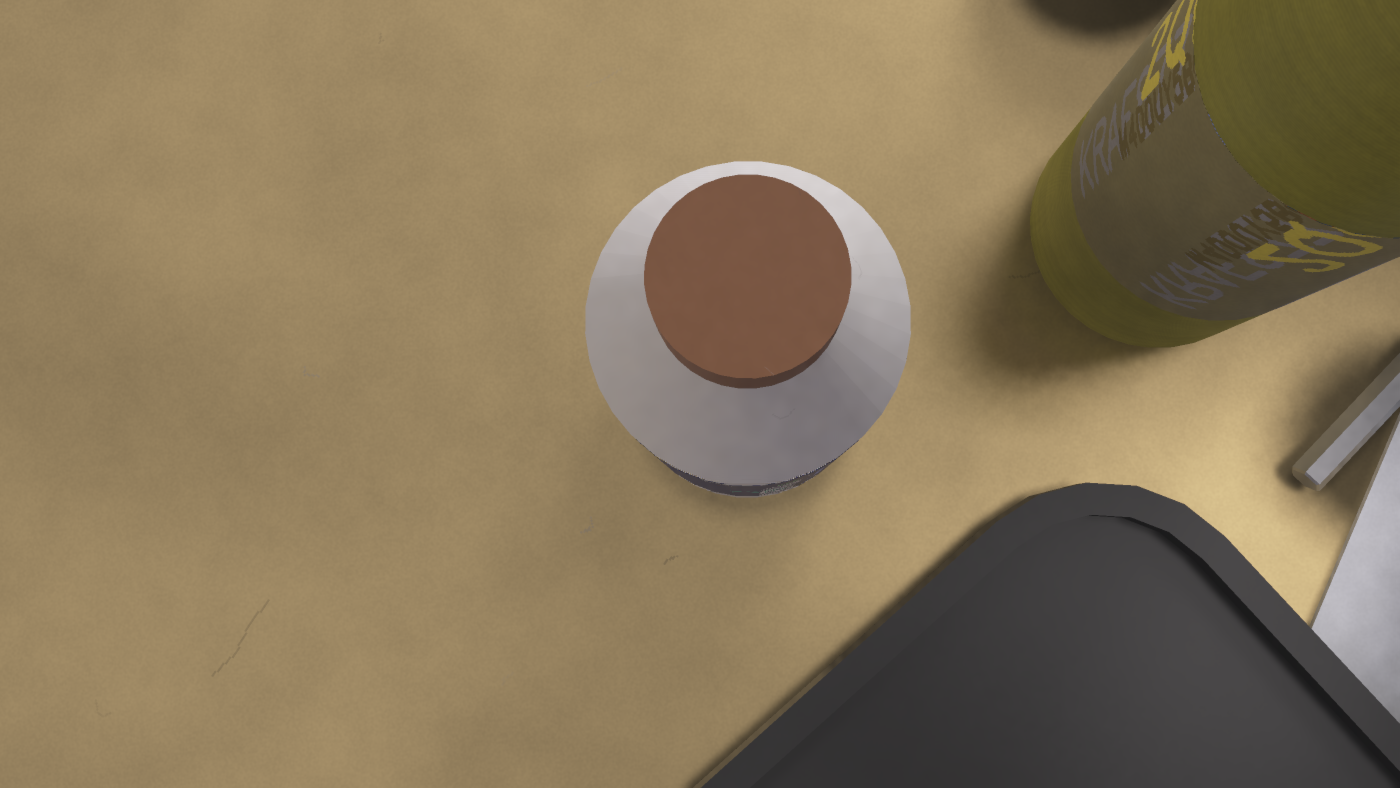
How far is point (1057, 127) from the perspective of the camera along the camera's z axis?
0.32 metres

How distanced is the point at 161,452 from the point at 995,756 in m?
0.21

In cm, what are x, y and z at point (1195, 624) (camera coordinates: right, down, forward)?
(11.4, 5.3, 29.6)

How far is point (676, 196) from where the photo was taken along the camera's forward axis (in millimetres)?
218

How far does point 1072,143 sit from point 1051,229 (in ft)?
0.07

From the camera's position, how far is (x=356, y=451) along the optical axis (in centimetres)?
31.2

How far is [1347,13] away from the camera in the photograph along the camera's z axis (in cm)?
16.1

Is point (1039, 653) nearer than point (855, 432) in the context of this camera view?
No

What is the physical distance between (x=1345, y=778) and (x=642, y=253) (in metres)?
0.21

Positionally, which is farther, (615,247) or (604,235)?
(604,235)

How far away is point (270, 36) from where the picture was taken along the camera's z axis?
0.33 meters

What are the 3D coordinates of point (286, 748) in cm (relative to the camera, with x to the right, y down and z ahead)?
(-9.8, 8.4, 30.5)

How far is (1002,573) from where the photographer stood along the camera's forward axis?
0.981 feet

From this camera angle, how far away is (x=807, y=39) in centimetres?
32.0

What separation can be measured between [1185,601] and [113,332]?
0.27 m

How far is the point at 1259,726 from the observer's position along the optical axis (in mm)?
293

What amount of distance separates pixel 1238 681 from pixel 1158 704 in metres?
0.02

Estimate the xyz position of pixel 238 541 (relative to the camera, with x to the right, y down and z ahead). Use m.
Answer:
(-0.112, 0.036, 0.311)

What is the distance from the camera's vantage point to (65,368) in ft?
1.04

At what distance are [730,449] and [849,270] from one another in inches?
1.67

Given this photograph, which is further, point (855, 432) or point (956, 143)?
point (956, 143)
